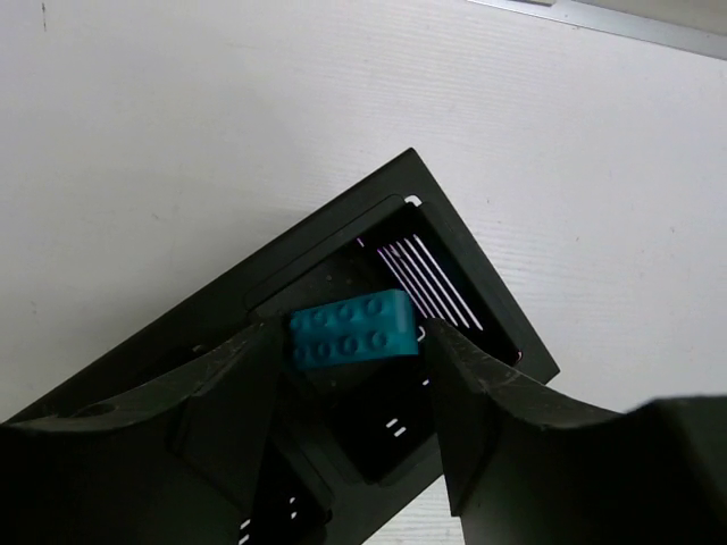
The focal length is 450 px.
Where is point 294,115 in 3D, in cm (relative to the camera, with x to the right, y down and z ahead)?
(-4.6, -10.5, 28.5)

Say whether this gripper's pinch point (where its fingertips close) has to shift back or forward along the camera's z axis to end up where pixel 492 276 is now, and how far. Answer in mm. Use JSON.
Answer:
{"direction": "forward", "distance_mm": 20}

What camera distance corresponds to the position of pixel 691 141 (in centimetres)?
35.1

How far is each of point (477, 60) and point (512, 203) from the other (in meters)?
0.105

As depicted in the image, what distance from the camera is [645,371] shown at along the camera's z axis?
335 mm

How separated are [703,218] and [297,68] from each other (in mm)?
333

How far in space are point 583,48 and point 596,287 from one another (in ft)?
0.595

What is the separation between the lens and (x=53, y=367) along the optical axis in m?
0.252

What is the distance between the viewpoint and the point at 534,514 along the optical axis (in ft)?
0.197

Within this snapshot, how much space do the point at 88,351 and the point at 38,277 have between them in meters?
0.050

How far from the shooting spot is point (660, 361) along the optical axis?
0.338 meters

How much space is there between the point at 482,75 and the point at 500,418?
0.304 m

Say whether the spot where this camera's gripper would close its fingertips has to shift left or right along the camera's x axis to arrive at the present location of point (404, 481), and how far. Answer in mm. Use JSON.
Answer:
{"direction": "right", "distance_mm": 20}

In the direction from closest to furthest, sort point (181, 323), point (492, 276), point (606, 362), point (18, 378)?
point (181, 323), point (492, 276), point (18, 378), point (606, 362)

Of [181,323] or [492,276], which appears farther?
[492,276]

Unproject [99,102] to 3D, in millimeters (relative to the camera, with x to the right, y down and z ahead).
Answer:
(-159, -105, 261)

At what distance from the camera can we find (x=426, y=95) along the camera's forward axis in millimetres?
305

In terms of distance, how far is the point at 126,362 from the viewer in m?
0.142

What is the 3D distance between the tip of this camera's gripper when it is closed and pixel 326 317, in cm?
0.9

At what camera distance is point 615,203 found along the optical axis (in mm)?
334

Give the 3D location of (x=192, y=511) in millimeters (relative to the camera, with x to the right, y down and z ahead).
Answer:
(-31, 42, 79)

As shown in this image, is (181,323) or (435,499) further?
(435,499)

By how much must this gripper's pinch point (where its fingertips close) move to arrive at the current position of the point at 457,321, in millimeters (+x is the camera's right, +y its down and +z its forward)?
(48, 4, 59)

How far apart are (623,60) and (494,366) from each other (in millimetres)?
350

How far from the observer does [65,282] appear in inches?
10.01

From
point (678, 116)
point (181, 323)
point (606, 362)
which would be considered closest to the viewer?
point (181, 323)
